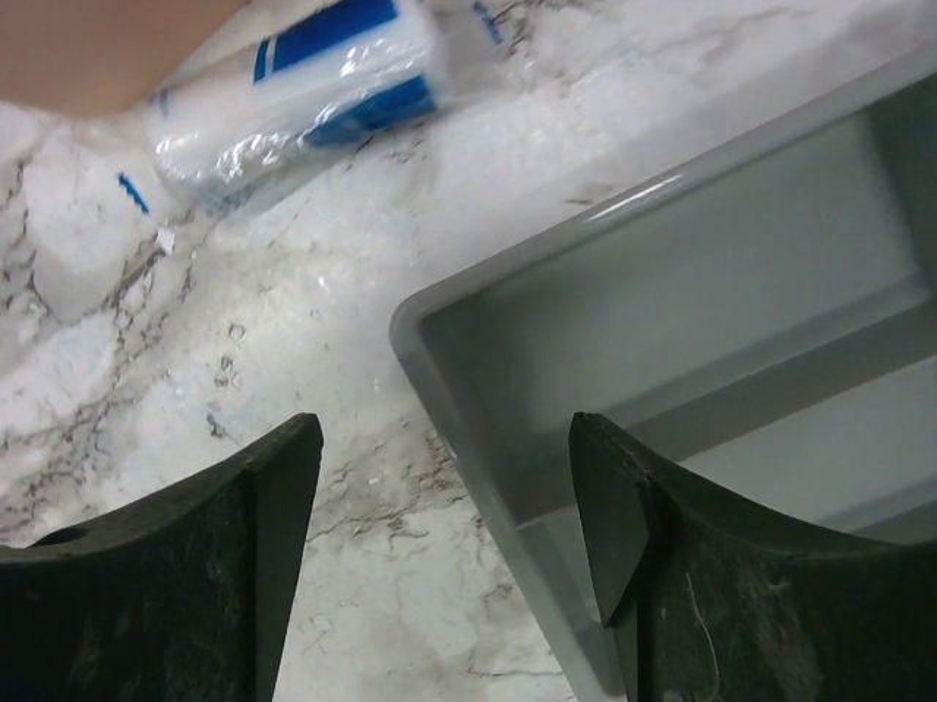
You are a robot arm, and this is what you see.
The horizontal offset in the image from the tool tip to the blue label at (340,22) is 2.5 cm left.
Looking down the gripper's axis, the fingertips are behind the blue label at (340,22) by 7.4 cm.
